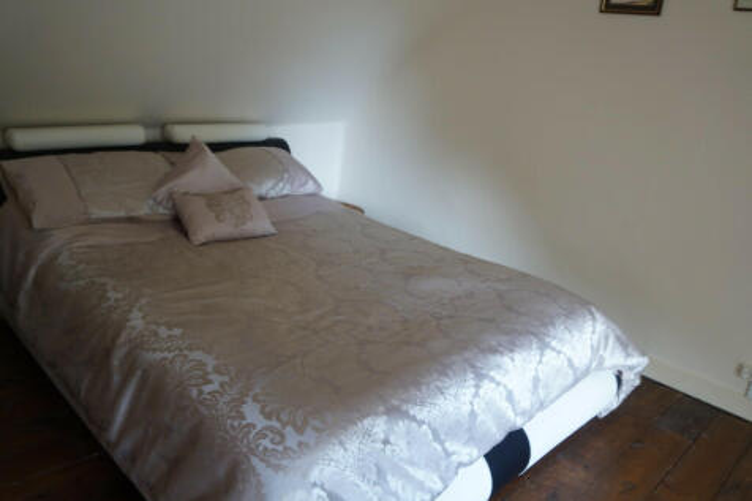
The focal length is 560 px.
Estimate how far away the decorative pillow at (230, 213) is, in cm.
241.5
